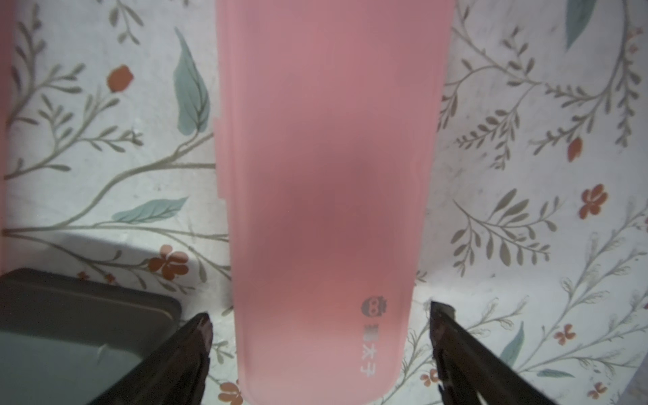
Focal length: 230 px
Prompt: Operator question: is the black case at (76,316) to the gripper's left in this view?
1) Yes
2) No
Response: 1

